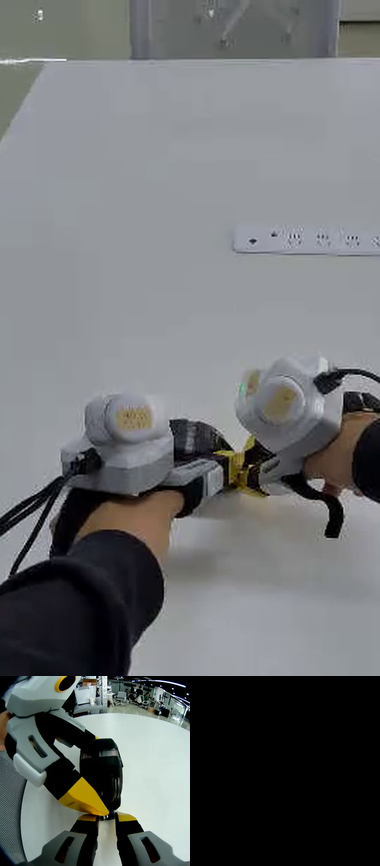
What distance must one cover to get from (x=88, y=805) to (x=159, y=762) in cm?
19.6

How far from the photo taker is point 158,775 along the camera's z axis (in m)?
0.145

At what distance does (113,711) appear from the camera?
2556 millimetres

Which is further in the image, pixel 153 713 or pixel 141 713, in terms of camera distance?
pixel 153 713

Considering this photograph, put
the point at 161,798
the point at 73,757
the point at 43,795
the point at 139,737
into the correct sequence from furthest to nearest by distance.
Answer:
the point at 139,737 > the point at 73,757 > the point at 43,795 > the point at 161,798

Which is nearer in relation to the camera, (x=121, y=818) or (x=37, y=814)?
(x=121, y=818)

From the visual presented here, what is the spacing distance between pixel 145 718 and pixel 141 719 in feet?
0.170

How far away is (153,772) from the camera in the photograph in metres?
0.151

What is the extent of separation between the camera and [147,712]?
253.8cm

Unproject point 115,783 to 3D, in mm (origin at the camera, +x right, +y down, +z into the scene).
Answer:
(19, 12, 78)

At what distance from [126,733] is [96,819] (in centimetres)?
25.5

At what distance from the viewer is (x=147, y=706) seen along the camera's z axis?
2718 millimetres

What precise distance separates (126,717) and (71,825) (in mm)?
456

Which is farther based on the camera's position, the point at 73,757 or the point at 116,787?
the point at 73,757

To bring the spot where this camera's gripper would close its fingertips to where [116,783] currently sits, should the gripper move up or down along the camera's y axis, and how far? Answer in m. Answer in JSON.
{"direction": "up", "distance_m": 0.053}

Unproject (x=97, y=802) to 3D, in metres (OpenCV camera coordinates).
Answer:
(0.002, 0.028, 0.072)

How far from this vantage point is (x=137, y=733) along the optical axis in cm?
23.9

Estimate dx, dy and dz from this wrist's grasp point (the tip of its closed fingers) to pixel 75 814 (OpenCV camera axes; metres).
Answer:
(-0.053, 0.007, 0.002)

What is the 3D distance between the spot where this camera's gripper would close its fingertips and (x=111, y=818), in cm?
1.8

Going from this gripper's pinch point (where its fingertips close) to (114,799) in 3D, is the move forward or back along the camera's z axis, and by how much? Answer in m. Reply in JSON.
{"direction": "back", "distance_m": 0.038}

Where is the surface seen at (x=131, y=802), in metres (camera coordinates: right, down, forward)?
(0.061, 0.053, 0.125)

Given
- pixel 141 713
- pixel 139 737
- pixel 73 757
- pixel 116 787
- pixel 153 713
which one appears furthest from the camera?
pixel 153 713

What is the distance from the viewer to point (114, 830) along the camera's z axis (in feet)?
0.337

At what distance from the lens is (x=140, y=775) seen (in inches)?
5.99

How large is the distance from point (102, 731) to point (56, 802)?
24.5 centimetres

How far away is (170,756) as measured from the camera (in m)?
0.173

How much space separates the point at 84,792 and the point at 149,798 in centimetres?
12.5
